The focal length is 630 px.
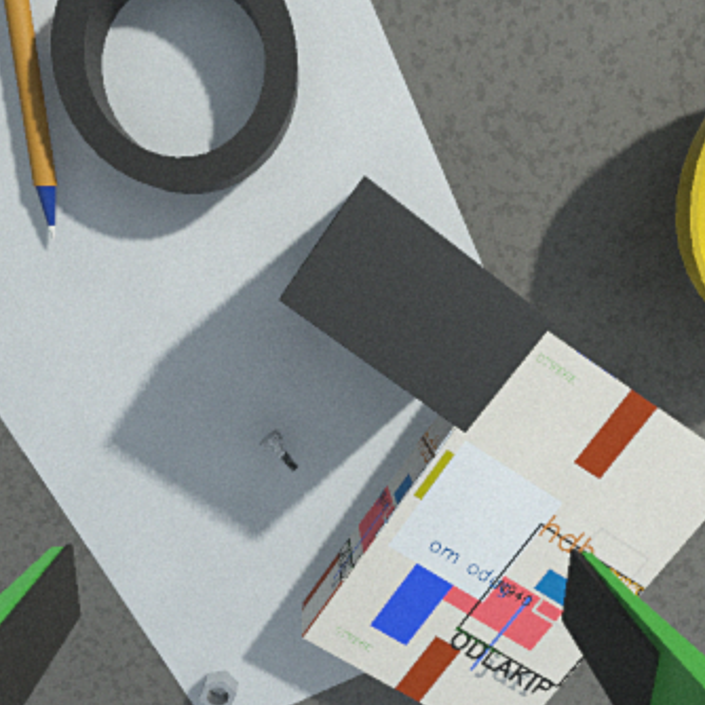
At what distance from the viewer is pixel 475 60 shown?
1.017ft

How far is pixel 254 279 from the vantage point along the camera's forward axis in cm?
31.9

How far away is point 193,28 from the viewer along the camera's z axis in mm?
299

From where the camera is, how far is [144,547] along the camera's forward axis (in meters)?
0.338

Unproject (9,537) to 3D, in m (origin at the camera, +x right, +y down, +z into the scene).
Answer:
(-0.191, 0.102, 0.332)

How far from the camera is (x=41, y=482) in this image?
12.94 inches

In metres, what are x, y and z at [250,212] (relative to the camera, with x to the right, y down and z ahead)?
(-0.051, -0.067, 0.313)

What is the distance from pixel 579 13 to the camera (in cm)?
31.0

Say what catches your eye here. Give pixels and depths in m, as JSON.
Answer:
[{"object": "book", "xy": [503, 539], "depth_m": 0.315}, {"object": "bolt", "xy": [279, 448], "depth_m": 0.325}, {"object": "pen", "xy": [30, 85], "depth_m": 0.289}, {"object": "block", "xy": [414, 307], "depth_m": 0.242}, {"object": "nut", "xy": [214, 697], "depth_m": 0.351}]

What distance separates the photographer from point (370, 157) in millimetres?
313

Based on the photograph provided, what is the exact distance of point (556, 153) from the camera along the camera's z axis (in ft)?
1.047
